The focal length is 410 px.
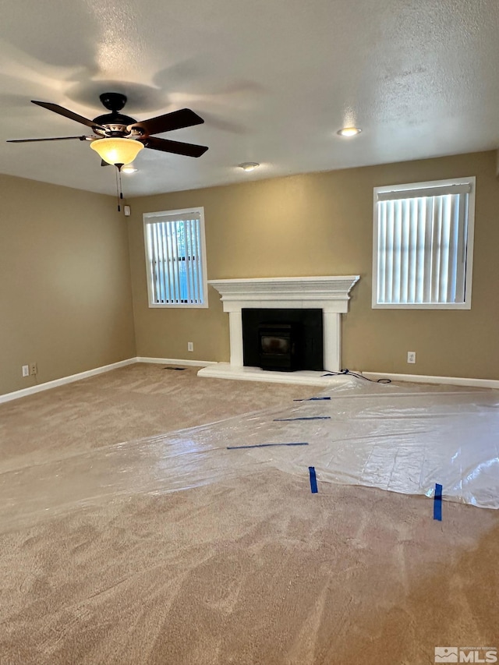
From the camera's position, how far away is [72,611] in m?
1.56

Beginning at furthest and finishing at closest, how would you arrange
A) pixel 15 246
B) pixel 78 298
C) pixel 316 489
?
pixel 78 298 → pixel 15 246 → pixel 316 489

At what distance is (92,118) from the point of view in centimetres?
296

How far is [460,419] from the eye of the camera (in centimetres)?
327

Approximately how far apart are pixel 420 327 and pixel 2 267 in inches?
174

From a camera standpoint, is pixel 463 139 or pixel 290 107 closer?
pixel 290 107

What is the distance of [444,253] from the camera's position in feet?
14.1

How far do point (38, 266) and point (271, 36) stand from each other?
144 inches

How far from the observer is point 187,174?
4496 millimetres

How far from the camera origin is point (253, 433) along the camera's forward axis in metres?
3.20

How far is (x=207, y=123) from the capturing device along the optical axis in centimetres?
304

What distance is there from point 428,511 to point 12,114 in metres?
3.48

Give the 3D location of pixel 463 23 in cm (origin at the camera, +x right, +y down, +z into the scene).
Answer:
(97, -139, 187)

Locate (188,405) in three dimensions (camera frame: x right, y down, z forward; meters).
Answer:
(-0.59, 0.70, 3.99)

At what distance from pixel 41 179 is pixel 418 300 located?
4.29 metres

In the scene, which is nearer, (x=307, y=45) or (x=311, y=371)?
(x=307, y=45)

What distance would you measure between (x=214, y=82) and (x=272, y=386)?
10.0 feet

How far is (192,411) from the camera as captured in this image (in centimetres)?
379

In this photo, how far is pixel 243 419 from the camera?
3.49 metres

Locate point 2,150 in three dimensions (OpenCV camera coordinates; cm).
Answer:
(-204, -151, 342)

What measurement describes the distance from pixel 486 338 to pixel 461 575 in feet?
10.2

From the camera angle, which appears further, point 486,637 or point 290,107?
point 290,107

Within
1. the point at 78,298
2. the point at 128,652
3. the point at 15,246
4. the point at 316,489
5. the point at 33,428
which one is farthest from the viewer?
the point at 78,298
